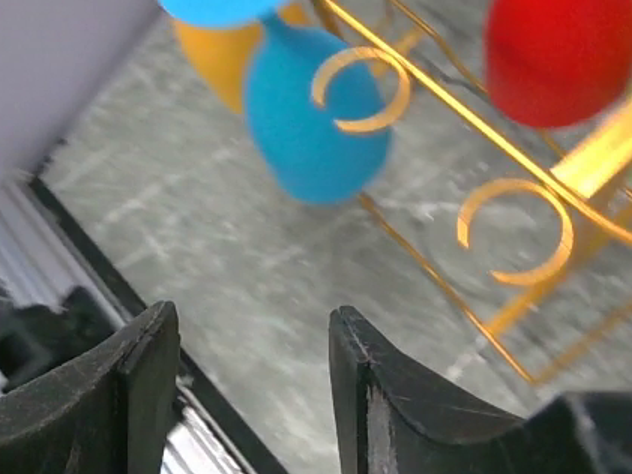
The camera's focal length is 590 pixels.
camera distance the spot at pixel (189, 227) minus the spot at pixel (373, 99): 29.0 cm.
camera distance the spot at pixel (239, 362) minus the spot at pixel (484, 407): 48.9 cm.
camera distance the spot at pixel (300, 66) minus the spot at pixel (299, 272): -28.0 cm.
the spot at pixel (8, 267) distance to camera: 68.8 cm.
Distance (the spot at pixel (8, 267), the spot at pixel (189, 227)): 25.3 cm.
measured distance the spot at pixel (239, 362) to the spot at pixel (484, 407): 50.8 cm.
